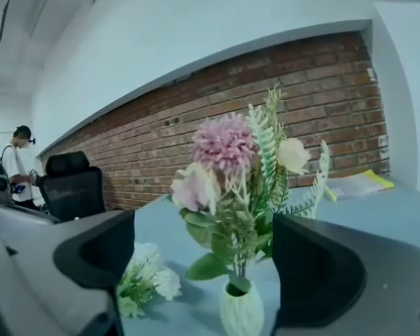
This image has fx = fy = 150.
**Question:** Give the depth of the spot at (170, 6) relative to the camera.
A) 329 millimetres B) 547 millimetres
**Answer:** B

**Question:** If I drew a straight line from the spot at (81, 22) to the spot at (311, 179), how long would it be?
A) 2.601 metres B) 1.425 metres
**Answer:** A

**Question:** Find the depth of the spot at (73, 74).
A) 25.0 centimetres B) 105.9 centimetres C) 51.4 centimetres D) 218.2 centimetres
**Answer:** B

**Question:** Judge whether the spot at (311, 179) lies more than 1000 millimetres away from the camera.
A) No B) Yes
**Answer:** A

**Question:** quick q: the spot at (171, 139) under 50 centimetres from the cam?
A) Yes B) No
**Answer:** B

